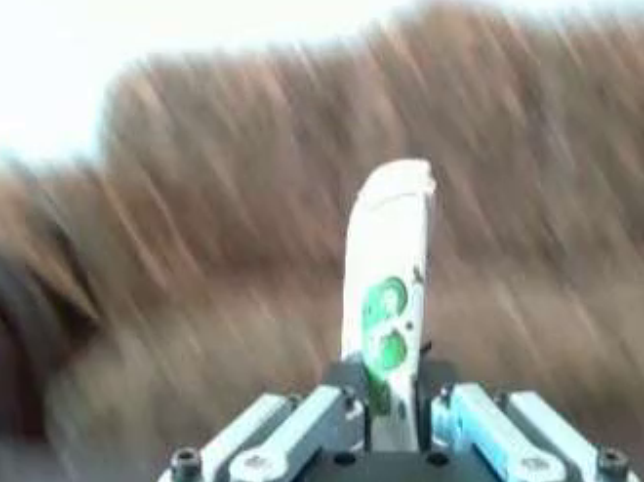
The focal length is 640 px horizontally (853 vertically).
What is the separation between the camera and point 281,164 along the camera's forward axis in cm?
149.4

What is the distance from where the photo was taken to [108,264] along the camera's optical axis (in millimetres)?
1230

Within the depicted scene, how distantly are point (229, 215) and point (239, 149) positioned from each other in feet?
0.394

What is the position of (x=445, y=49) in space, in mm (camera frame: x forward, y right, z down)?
(1444, 290, -336)

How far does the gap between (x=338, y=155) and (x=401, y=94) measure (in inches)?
7.12

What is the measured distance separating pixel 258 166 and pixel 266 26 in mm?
356

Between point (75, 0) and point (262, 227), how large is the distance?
0.789 meters

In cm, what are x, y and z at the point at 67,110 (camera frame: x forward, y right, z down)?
(183.3, -72.9, -28.6)

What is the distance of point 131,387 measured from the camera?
107.3 centimetres

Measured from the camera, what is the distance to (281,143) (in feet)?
4.911

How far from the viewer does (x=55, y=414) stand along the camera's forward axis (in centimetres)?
108.1

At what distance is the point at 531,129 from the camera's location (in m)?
1.419

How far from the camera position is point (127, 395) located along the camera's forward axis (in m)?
1.065

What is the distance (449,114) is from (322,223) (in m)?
0.349

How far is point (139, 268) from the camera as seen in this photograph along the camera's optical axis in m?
1.258

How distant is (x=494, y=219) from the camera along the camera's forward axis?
4.678 feet

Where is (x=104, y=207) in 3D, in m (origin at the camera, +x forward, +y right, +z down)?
(1.248, -0.420, -0.052)
